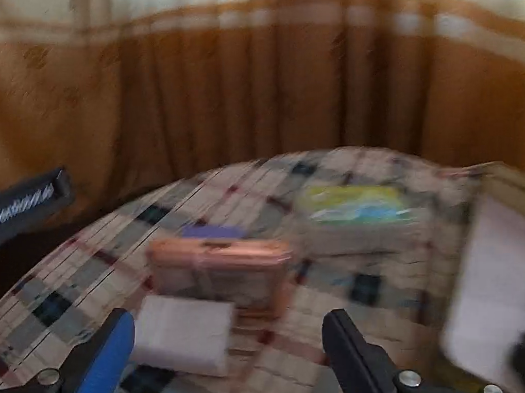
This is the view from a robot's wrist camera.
- grip width for the pinkish-brown case @ (x=223, y=274): 1.3 inches.
- the green-and-blue pack @ (x=362, y=213)/the pinkish-brown case @ (x=223, y=274) farther from lens: The green-and-blue pack.
- spatial distance the pinkish-brown case @ (x=223, y=274) to the green-and-blue pack @ (x=362, y=213): 4.1 inches.
- the pinkish-brown case @ (x=223, y=274) estimated length: 2.9 inches.
